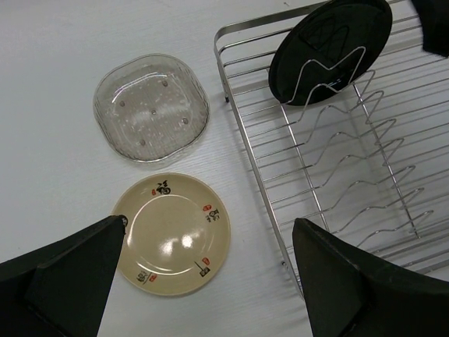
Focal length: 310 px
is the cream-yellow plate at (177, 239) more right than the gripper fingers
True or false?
false
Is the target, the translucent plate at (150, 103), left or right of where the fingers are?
left
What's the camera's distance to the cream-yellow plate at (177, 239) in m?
0.391 m
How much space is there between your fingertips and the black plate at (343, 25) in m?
0.292 m
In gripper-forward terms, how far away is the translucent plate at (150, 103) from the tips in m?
0.276 m
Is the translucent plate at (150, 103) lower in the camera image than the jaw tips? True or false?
false
